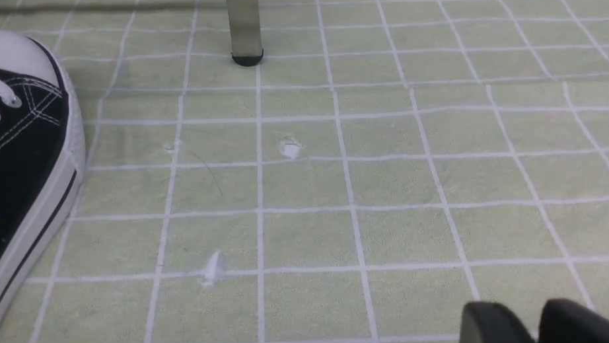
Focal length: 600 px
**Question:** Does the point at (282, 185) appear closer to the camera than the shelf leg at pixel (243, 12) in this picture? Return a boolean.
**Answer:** True

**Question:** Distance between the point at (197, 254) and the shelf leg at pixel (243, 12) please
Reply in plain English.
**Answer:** Roughly 7 in in a straight line.

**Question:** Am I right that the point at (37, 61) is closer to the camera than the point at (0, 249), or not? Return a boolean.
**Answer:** False

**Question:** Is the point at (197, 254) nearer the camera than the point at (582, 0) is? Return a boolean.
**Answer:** True

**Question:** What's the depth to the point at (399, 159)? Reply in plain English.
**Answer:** The depth is 13 in.

